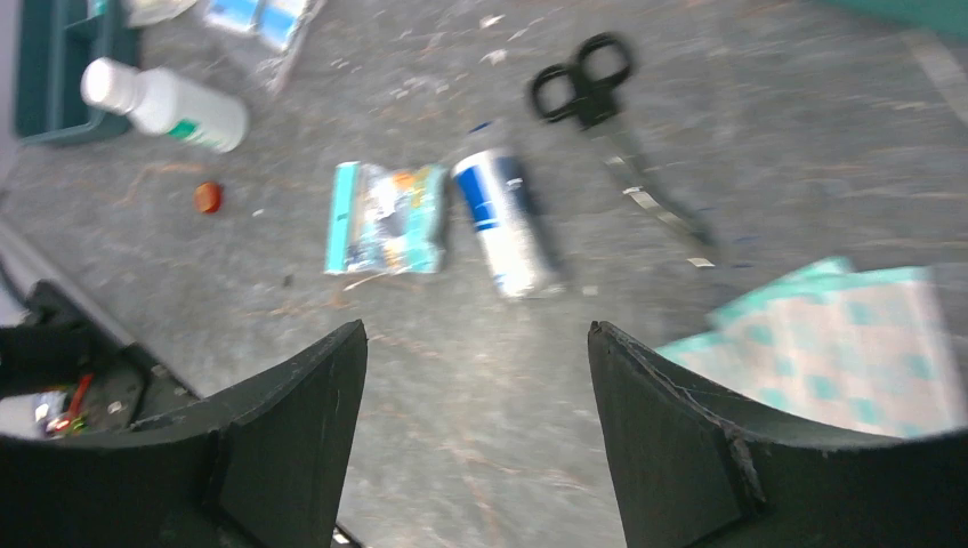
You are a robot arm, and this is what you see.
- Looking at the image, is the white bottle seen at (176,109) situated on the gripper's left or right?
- Left for the white bottle seen at (176,109).
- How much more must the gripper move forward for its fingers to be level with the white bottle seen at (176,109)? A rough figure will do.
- That'd be 0.23 metres.
